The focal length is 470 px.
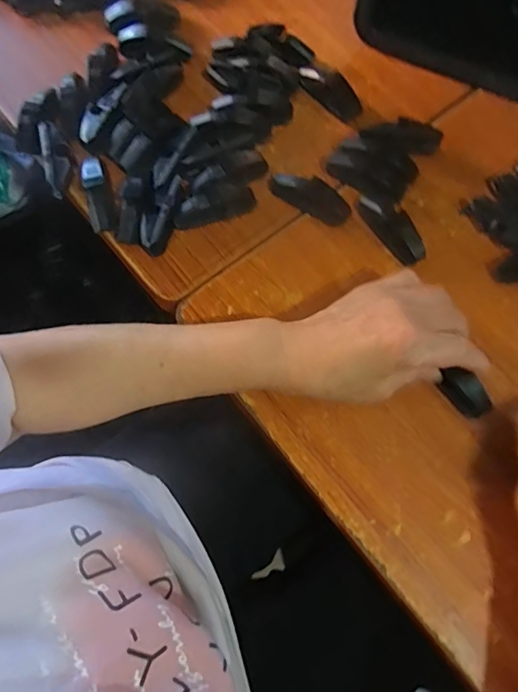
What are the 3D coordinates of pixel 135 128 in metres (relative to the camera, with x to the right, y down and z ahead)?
(-0.109, -0.192, 0.418)

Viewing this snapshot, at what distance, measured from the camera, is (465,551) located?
0.33 m

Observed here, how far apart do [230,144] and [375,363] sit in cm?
24.0

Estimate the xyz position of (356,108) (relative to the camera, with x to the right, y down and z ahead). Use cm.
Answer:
(9.3, -22.8, 45.6)

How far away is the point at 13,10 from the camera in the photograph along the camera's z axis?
48.7 centimetres

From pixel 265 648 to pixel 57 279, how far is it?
2.241 feet

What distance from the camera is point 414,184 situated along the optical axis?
1.394 ft

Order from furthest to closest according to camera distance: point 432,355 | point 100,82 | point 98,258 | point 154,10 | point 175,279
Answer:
point 98,258, point 154,10, point 100,82, point 175,279, point 432,355

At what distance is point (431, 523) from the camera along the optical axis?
1.097 ft

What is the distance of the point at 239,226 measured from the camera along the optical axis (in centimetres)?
40.9

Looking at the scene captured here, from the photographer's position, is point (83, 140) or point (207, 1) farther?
point (207, 1)

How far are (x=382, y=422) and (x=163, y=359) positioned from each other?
0.561 ft

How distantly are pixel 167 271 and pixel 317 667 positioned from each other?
2.088ft

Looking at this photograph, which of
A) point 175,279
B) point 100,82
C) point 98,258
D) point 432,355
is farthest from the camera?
point 98,258

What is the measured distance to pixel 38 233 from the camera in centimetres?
75.8

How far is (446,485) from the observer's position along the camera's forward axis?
345 mm

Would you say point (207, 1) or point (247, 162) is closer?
point (247, 162)

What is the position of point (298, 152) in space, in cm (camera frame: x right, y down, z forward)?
(3.7, -18.1, 44.3)

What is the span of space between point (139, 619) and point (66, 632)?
4.3cm

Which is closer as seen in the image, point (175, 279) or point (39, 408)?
point (39, 408)

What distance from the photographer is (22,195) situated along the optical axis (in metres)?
0.79

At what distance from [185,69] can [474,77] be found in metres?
0.31

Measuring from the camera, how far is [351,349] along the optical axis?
0.31 metres
